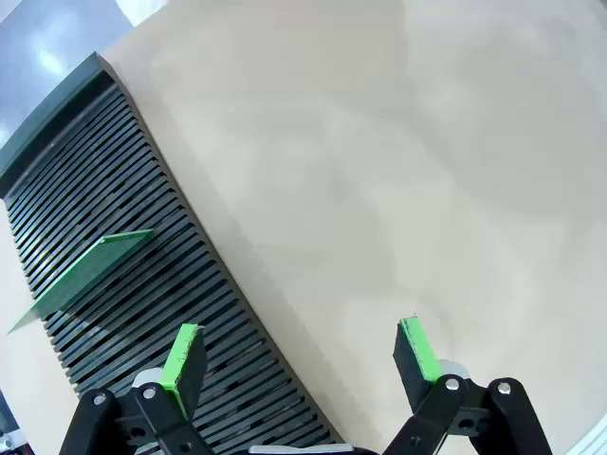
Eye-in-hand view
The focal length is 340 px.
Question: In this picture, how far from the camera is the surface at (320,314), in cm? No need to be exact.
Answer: about 24 cm

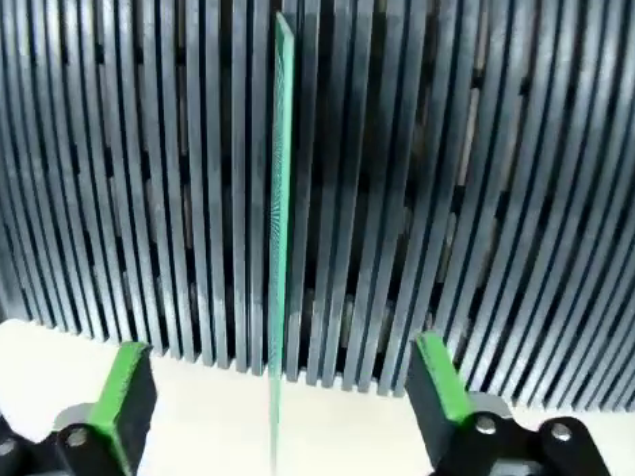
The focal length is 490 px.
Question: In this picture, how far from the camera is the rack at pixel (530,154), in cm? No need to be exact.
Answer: about 15 cm

